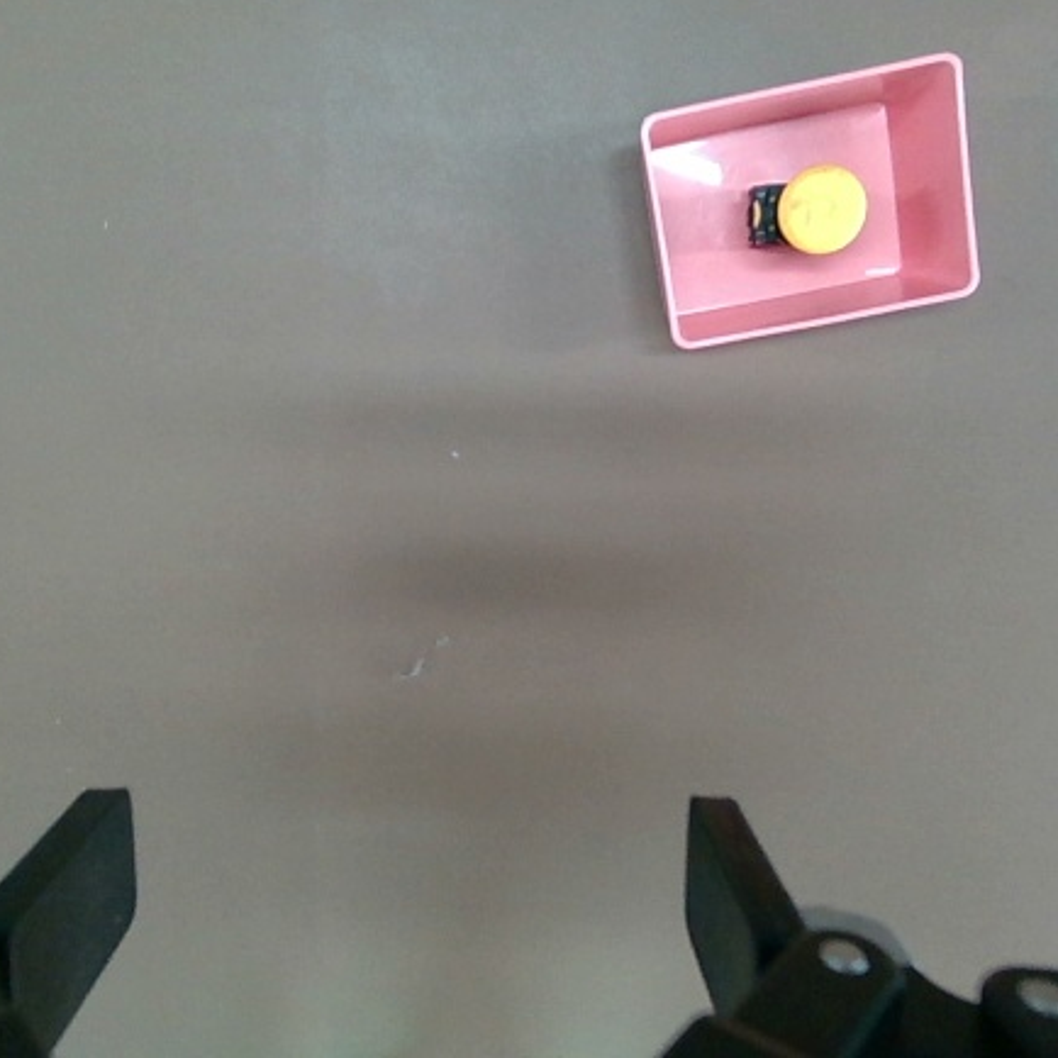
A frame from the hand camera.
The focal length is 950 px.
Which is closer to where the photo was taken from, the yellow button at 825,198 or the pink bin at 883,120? Looks like the yellow button.
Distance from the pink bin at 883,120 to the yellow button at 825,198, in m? approx 0.102 m
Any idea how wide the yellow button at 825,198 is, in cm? Somewhere near 3.9 cm.
